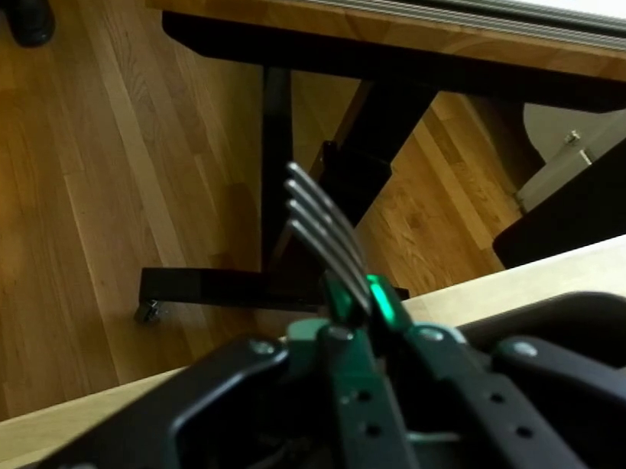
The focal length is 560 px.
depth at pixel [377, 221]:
1.6 metres
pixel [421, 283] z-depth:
1.5 metres
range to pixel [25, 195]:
1.3 metres
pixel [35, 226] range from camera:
1.3 metres
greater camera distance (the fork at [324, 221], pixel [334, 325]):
the fork at [324, 221]
